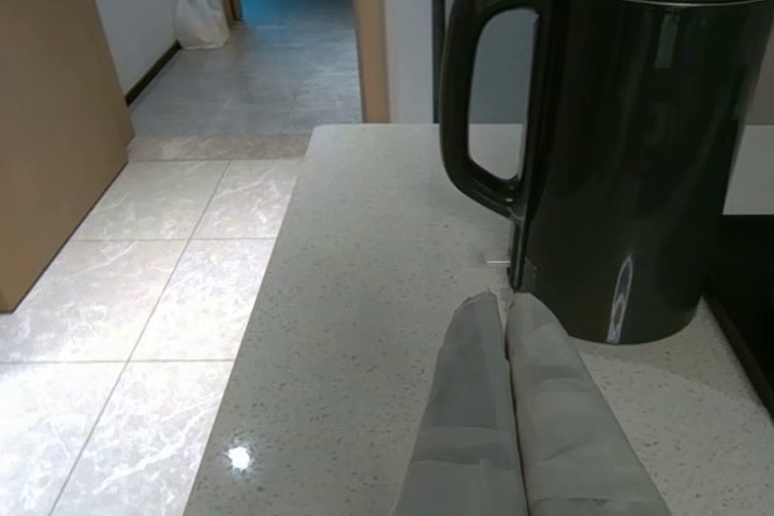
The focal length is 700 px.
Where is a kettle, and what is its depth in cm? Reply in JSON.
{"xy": [654, 26], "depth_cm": 35.4}
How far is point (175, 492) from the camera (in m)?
1.482
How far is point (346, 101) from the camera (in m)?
3.455
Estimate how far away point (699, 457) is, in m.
0.403
